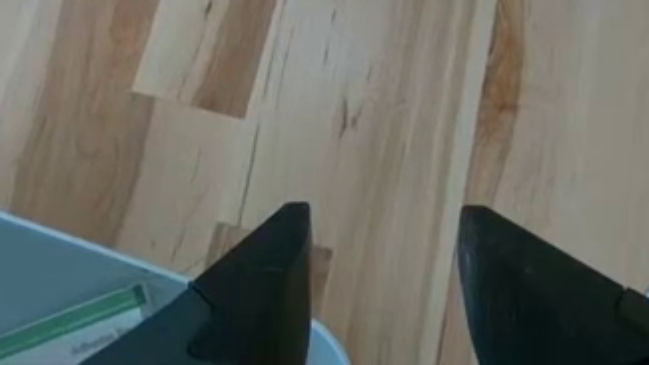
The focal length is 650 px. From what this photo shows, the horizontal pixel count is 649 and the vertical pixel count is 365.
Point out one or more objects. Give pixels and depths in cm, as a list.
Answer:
- green-white strip (50, 332): 22.6 cm

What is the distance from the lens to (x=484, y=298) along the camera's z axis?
9.5 centimetres

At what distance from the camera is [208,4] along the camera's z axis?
0.828 feet

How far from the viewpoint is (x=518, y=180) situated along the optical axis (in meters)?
0.251

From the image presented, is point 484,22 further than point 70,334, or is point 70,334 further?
point 484,22

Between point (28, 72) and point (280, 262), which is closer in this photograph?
point (280, 262)

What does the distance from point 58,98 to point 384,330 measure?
14.7cm

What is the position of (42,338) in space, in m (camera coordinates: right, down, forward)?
(-0.096, 0.052, 0.225)

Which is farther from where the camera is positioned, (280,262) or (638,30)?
(638,30)

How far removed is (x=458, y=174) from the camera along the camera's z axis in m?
0.249

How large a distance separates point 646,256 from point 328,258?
4.85 inches

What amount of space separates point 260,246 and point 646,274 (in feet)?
0.688

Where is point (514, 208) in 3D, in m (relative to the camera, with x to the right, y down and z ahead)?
(0.073, 0.010, 0.249)

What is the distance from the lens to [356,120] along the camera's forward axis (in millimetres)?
250

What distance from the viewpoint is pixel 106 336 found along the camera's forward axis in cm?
22.6

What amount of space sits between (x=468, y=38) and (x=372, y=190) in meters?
0.075

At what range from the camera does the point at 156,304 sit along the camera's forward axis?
229mm

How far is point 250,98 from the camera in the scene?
24.7cm
